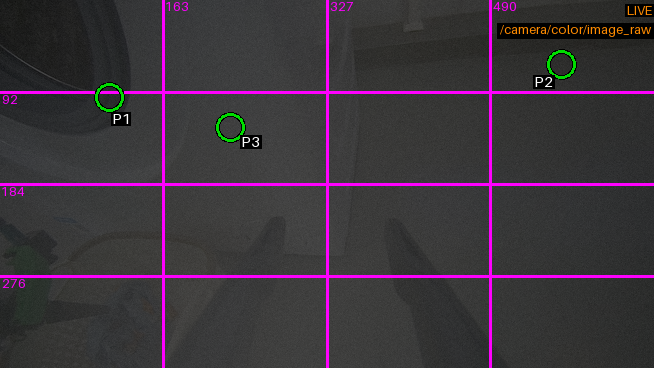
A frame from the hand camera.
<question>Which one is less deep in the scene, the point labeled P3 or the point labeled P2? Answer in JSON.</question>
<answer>{"answer": "point labeled P3"}</answer>
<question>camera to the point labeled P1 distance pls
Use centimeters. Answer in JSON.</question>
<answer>{"answer_cm": 25.2}</answer>
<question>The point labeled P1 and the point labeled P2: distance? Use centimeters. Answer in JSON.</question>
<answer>{"answer_cm": 106.0}</answer>
